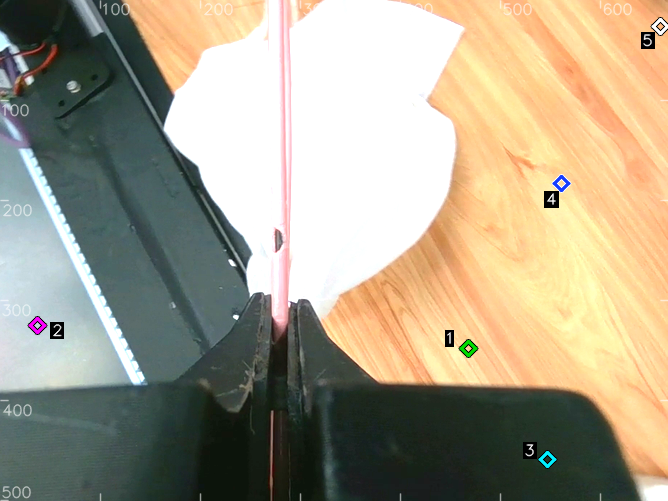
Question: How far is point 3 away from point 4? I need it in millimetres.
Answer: ~352 millimeters

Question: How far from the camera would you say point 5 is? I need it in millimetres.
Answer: Roughly 347 millimeters from the viewpoint.

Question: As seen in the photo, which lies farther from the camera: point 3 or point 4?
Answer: My answer is point 4.

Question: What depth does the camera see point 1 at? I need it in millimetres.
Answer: Around 346 millimeters.

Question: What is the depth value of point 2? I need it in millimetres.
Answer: It's roughly 395 millimeters from the lens.

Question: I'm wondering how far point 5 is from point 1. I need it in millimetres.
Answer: Best guess: 261 millimeters.

